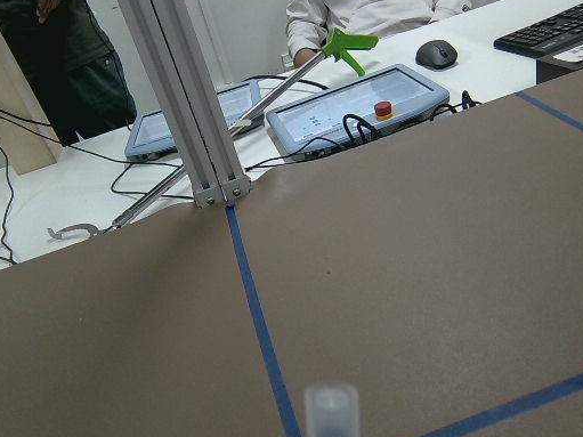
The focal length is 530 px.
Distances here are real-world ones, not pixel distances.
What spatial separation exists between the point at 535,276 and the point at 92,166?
95.0 centimetres

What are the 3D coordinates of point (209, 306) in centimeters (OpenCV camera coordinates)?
(-7.7, 8.2, 49.3)

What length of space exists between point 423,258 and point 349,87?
25.21 inches

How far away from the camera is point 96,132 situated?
154.5cm

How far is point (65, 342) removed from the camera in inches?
19.78

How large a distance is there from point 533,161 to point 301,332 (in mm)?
311

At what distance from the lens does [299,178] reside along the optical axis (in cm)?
64.4

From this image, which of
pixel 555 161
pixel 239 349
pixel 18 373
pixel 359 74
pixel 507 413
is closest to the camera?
pixel 507 413

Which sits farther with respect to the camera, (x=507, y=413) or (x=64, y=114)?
(x=64, y=114)

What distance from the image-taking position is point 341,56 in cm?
113.5

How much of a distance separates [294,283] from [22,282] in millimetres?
340

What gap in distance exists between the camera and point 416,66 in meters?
1.123

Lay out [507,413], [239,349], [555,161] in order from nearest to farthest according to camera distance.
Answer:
1. [507,413]
2. [239,349]
3. [555,161]

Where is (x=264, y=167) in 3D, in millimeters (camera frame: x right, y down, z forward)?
(-48, -90, 917)

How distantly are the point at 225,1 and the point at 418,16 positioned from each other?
104.0 cm

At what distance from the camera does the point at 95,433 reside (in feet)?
1.332

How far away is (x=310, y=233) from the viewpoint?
54.7cm

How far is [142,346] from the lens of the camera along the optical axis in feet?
1.550

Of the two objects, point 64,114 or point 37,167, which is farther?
point 64,114

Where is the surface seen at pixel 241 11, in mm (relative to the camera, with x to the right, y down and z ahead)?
(-229, -942, 2377)

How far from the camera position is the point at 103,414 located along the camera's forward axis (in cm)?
41.9

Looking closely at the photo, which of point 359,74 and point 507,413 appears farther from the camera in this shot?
point 359,74

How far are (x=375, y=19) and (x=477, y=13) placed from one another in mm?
417
